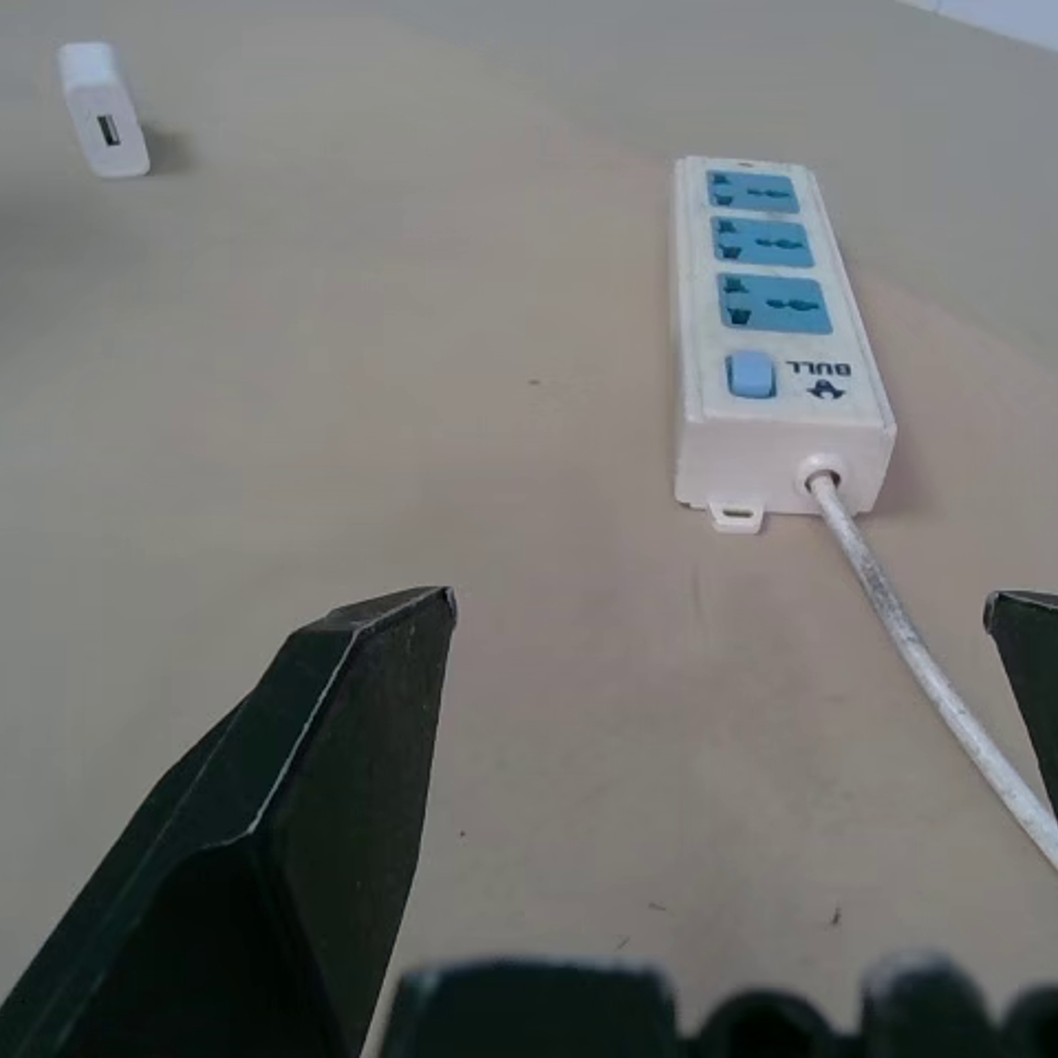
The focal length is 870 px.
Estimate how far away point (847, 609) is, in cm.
23.2
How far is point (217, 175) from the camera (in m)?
0.37
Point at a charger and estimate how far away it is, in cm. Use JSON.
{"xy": [106, 109], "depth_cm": 34.5}
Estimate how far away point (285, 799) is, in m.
0.06
